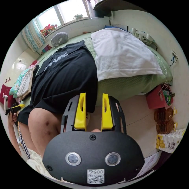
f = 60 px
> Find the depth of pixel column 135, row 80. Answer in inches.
Roughly 7.1 in
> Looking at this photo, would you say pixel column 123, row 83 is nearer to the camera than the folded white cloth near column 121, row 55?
No
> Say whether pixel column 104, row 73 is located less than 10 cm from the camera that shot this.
No
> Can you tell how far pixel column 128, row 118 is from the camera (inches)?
Roughly 21.6 in
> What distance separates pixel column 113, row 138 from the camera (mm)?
Roughly 43 mm
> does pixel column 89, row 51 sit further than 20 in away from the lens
No
